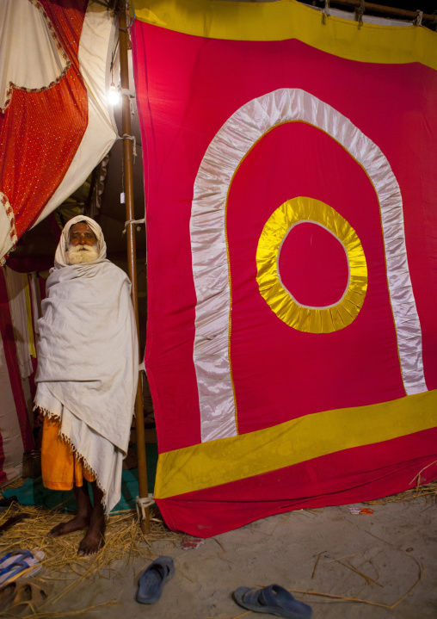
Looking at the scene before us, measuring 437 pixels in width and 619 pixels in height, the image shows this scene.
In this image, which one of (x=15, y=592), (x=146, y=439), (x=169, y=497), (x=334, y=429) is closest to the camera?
(x=15, y=592)

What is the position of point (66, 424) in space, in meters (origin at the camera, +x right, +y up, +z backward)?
(-0.76, -0.57, -1.93)

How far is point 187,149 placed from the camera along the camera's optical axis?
2.29 m

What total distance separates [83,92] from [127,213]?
2.18 feet

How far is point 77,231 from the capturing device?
221 centimetres

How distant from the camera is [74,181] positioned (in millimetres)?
2018

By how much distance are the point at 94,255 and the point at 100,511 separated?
1381 mm

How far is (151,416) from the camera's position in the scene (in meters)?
4.05

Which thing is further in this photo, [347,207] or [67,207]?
[67,207]

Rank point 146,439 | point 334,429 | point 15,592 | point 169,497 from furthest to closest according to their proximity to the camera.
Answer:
point 146,439 > point 334,429 > point 169,497 > point 15,592

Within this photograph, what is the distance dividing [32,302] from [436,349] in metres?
3.56

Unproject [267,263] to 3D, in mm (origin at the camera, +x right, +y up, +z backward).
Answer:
(303, 290, -2424)

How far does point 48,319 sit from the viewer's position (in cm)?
206

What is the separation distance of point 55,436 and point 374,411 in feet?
6.44

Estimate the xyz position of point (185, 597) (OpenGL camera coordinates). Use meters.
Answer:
(-0.14, -1.20, -1.62)

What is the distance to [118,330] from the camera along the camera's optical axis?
2057mm

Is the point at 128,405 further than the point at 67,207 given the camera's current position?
No

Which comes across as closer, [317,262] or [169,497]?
[169,497]

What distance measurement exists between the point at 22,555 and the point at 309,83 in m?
3.26

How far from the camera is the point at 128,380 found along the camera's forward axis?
2037mm

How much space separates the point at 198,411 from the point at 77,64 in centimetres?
200

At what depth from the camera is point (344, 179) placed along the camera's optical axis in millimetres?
2705

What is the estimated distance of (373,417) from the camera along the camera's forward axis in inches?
101
